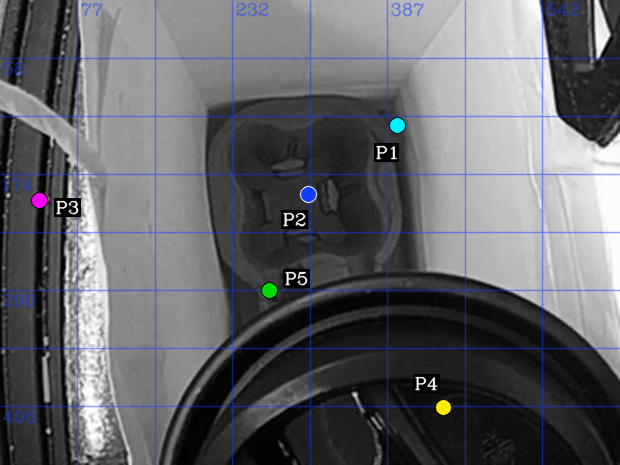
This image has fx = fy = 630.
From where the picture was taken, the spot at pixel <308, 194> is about 36.9 centimeters away.
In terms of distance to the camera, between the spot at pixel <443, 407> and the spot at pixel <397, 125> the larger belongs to the spot at pixel <397, 125>.
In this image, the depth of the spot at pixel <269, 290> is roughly 33.9 centimeters.
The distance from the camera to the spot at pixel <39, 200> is 37.9 centimeters.
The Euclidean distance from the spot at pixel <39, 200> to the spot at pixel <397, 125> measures 23.0 centimeters.
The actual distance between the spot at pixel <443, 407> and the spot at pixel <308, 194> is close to 28.2 centimeters.
